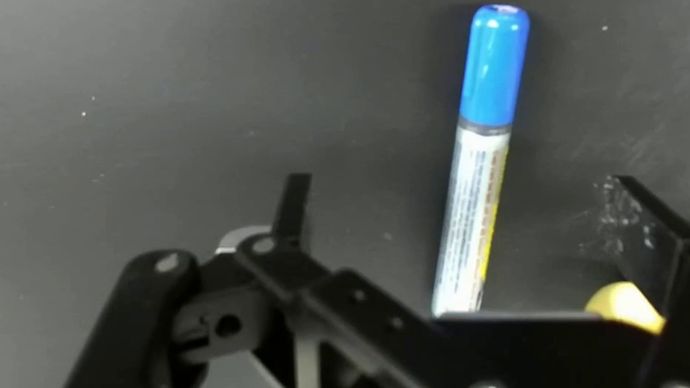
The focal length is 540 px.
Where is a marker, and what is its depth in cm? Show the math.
Position in the image: (480, 173)
Edges: (452, 157), (504, 165)
Apparent size = √((504 − 452)² + (165 − 157)²) = 53 px
Physical size ≈ 1.8 cm
Distance from the camera = focal length × physical size / apparent size = 540 × 1.8 / 53 = 18.3 cm
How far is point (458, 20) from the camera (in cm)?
17.9
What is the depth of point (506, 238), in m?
0.217
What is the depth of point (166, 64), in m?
0.186
